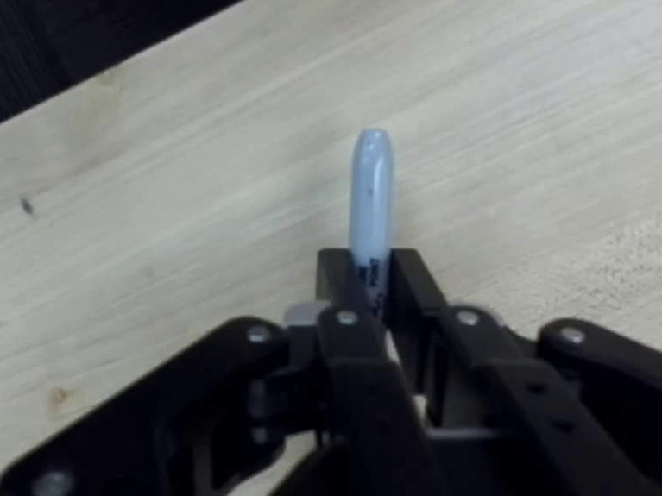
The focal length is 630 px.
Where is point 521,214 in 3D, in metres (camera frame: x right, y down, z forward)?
(0.057, -0.010, 0.201)

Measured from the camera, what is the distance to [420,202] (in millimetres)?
198

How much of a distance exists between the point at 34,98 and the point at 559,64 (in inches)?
40.20

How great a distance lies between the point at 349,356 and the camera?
0.111 metres

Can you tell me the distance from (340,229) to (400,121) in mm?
37

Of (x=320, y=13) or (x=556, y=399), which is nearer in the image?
(x=556, y=399)

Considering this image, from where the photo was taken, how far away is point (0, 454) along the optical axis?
204 millimetres

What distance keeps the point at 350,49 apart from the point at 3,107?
101.7 cm

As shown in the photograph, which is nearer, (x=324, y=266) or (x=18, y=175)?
(x=324, y=266)

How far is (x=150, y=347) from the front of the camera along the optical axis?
0.658 feet

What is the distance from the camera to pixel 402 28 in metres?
0.189

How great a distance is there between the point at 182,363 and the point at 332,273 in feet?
0.178

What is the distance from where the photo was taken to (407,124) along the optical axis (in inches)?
7.62

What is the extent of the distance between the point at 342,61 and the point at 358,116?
0.017 meters

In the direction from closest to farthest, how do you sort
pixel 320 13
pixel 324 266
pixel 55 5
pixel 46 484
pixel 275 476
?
pixel 46 484 < pixel 324 266 < pixel 320 13 < pixel 275 476 < pixel 55 5

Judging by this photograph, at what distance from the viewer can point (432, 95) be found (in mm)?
193

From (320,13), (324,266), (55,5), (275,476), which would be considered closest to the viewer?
(324,266)

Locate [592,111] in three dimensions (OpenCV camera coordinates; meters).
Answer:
(0.076, -0.041, 0.196)

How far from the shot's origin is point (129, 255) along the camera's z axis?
19.5cm

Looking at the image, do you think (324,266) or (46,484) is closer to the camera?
(46,484)

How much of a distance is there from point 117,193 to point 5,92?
985mm

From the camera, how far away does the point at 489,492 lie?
0.089m

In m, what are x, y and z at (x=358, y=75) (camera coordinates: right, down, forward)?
(0.008, -0.052, 0.190)
